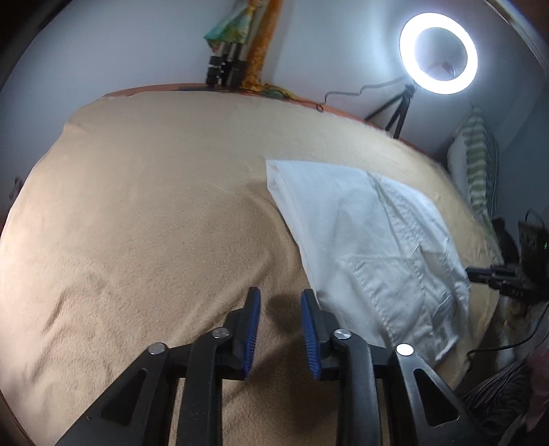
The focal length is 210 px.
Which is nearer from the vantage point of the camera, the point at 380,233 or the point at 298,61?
the point at 380,233

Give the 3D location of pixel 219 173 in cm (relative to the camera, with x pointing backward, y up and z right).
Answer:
(-20.0, 6.4, -5.8)

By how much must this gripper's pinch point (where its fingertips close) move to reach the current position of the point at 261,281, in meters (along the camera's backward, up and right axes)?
(-0.019, 0.003, -0.011)

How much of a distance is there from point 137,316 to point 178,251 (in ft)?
0.187

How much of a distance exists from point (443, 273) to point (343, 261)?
13.0 cm

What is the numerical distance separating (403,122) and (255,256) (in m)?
0.608

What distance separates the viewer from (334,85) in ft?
1.455

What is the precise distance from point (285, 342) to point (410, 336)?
93 mm

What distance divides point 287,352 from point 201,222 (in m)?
0.117

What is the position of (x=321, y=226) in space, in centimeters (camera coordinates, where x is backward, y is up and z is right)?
(-16.1, 0.8, 3.4)

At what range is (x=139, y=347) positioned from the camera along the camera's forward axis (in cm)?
9.9

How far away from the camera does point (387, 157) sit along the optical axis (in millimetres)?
380

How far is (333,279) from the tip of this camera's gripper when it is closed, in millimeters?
40

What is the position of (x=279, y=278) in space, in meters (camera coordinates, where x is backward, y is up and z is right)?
(-0.155, -0.030, 0.001)

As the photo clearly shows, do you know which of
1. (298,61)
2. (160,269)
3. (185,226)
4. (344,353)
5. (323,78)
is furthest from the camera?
(323,78)

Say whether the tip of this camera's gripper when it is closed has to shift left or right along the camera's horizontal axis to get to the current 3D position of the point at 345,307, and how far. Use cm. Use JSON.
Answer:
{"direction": "right", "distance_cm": 4.5}

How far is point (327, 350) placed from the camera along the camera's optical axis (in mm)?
71

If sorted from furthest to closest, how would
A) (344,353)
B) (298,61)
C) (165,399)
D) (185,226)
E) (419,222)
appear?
(298,61)
(419,222)
(185,226)
(344,353)
(165,399)

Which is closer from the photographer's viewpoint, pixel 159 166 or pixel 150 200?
pixel 150 200

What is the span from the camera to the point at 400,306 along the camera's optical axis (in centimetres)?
13.5

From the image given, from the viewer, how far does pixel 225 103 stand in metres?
0.301

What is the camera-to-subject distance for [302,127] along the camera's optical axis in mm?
320

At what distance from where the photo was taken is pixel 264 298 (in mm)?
142

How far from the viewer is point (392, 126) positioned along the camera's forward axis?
1.874 feet

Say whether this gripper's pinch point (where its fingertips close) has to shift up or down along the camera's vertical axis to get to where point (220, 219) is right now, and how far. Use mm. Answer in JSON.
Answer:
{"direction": "up", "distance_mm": 50}

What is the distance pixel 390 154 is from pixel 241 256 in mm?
424

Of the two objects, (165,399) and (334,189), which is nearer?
(165,399)
